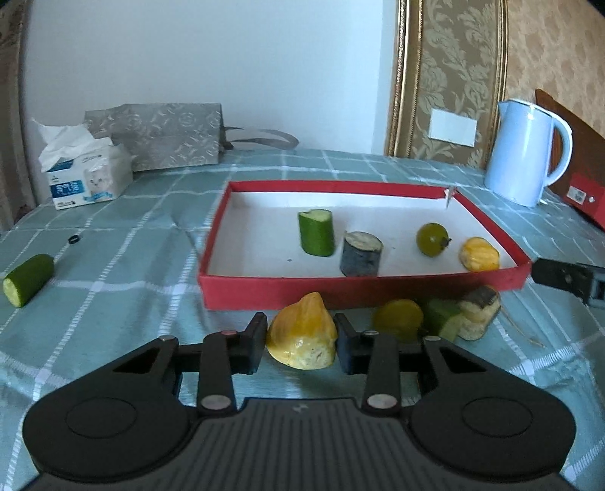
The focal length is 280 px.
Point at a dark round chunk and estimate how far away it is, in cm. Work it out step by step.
Position in the image: (360, 254)
Edges: (341, 252), (380, 258)
Size in the image = √((380 - 341)² + (258 - 252)²) = 39 px
Real size ≈ 3.3 cm
Distance from the camera = focal length × real size / size in the image = 280 × 3.3 / 39 = 23.7 cm
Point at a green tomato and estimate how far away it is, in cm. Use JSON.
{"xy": [432, 234], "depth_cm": 26.6}
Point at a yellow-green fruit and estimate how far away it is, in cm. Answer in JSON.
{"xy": [397, 317], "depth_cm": 17.2}
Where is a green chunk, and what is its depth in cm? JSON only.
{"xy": [444, 321], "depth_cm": 17.1}
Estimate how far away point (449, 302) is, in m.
0.182
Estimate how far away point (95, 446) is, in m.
0.036
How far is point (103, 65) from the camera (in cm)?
55.2
